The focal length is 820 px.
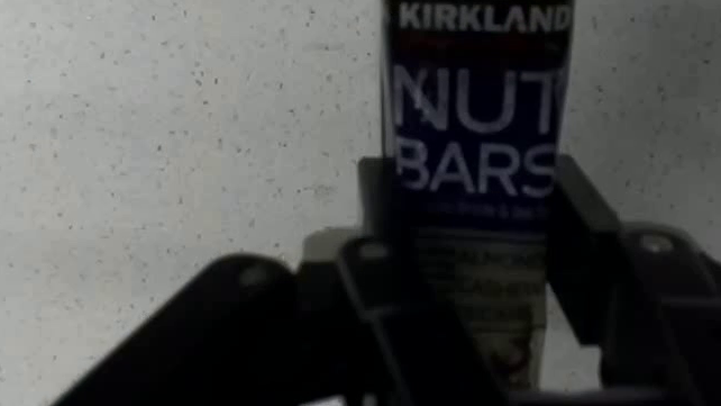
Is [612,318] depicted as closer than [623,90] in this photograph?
Yes

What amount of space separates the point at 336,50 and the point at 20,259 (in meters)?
0.206

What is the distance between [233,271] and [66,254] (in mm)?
330

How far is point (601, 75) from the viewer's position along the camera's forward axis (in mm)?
352

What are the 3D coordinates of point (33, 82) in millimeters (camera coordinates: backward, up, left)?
(-379, 57, 156)

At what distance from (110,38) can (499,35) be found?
0.888 ft

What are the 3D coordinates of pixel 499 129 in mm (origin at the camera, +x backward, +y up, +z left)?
(-145, 13, -24)

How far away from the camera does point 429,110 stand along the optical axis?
5.68 inches

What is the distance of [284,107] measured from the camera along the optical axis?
37.3cm

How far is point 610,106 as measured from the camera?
35.9 cm

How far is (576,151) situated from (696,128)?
0.166ft

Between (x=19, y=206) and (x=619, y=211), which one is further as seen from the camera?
(x=19, y=206)

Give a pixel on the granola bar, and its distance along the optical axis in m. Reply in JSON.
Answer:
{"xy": [474, 97], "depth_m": 0.142}

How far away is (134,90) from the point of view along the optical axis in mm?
376

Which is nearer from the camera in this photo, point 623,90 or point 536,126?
point 536,126

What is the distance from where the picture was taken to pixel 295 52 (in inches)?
14.17

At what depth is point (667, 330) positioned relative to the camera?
0.103 metres

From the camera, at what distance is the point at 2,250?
425mm
